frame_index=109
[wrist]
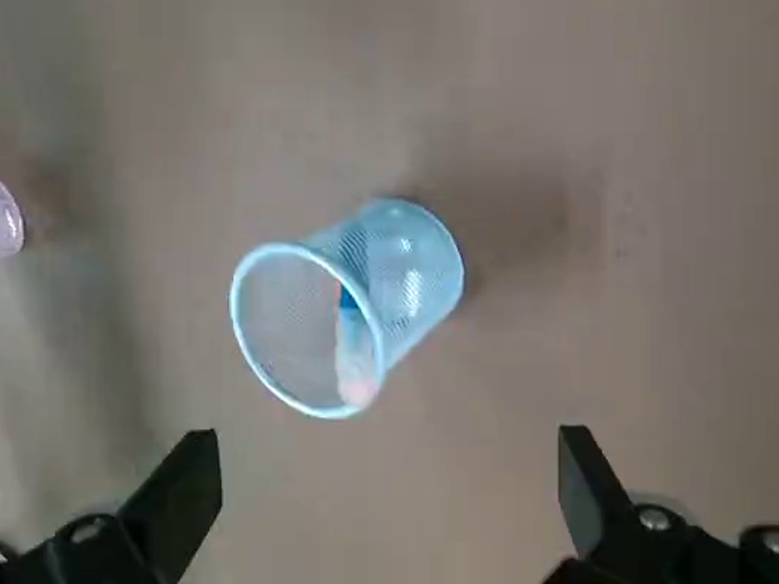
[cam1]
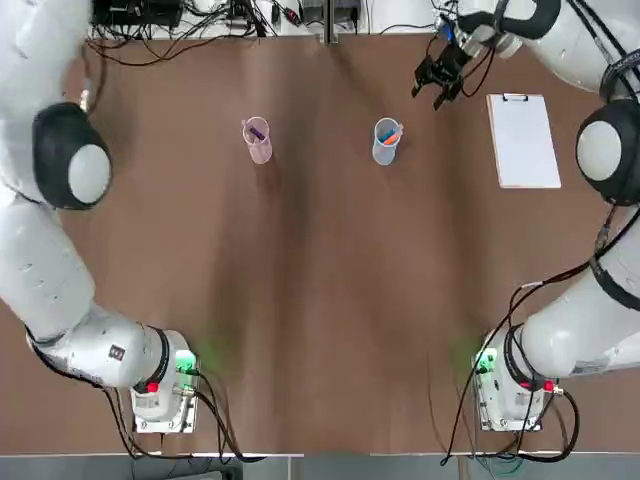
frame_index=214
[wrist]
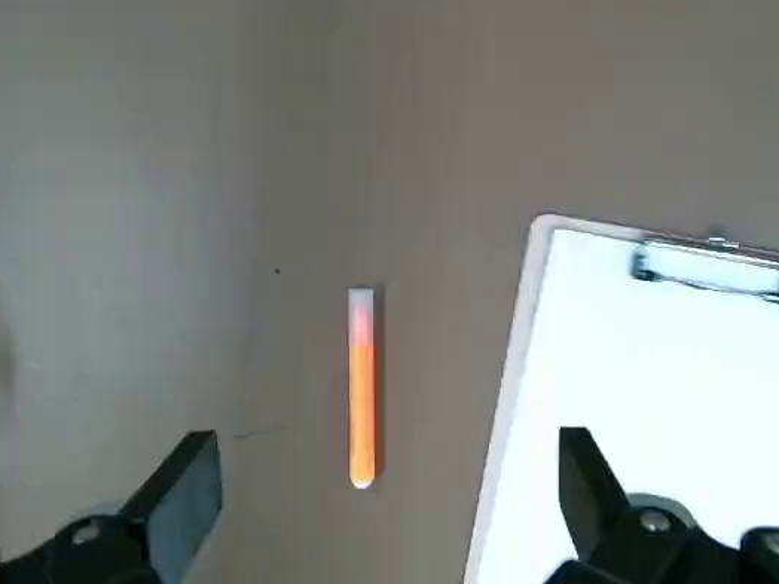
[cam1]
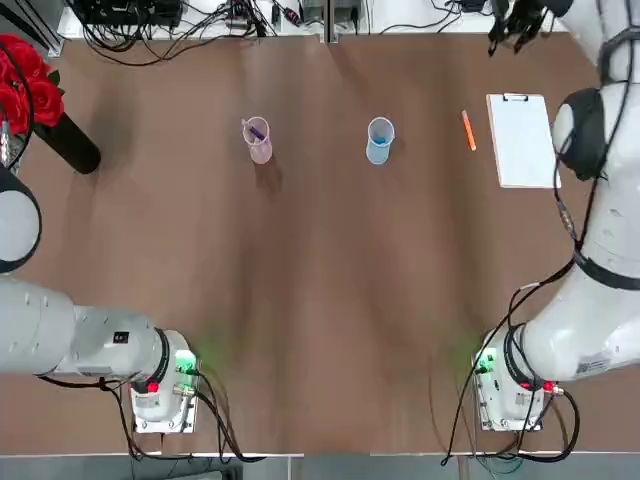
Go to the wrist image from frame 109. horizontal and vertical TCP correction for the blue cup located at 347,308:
2.8 cm to the left; 0.6 cm up
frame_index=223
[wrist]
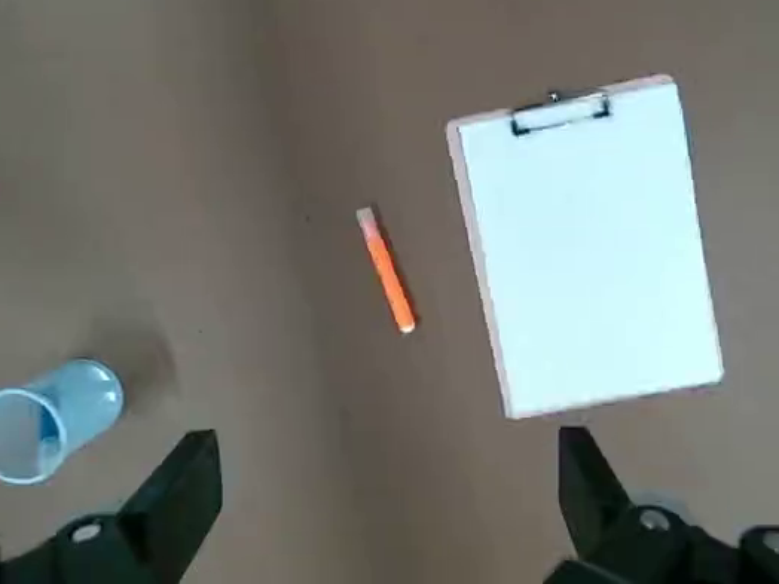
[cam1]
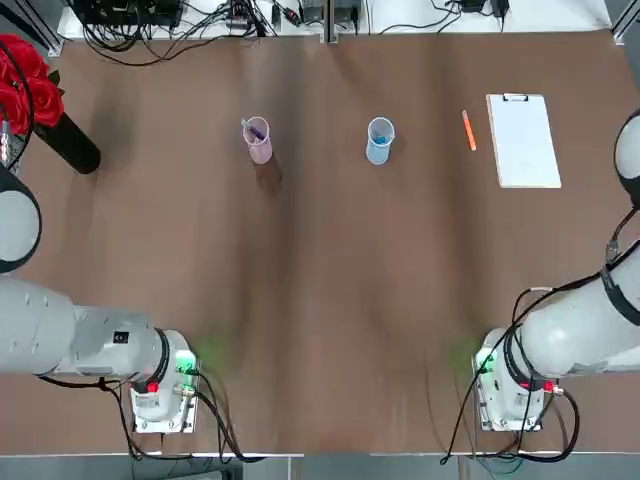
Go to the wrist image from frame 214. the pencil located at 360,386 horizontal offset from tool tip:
3.5 cm to the left
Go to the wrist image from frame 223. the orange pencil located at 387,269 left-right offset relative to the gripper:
3.2 cm to the left
